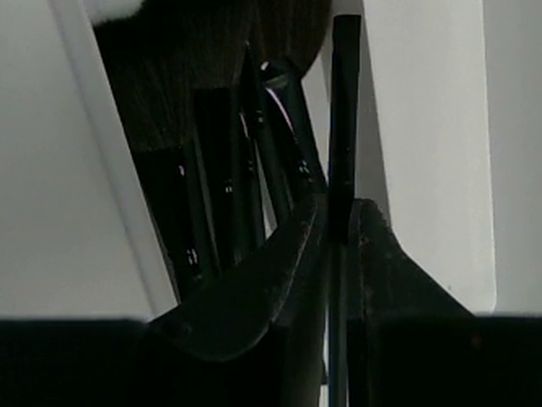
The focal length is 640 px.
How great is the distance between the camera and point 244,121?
207 mm

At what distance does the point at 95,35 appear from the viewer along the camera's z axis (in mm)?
181

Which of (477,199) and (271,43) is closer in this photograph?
(271,43)

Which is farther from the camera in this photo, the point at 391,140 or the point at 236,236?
the point at 391,140

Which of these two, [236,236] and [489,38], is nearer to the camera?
[236,236]

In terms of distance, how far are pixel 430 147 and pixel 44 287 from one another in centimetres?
15.7

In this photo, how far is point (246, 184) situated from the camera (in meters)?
0.218

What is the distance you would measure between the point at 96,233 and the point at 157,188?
0.99 inches

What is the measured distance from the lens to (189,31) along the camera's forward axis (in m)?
0.183

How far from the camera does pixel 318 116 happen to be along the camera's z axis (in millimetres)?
232

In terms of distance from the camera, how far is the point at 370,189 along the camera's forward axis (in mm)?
237

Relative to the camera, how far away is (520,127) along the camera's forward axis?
0.862 ft

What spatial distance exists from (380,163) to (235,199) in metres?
0.056

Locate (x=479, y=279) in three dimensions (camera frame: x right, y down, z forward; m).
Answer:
(0.105, 0.038, 0.314)

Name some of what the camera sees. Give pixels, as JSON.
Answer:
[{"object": "pencil", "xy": [344, 96]}]

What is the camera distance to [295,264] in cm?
10.6

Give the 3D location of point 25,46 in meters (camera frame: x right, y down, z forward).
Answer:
(-0.067, -0.043, 0.181)

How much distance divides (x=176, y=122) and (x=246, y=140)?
2.7cm
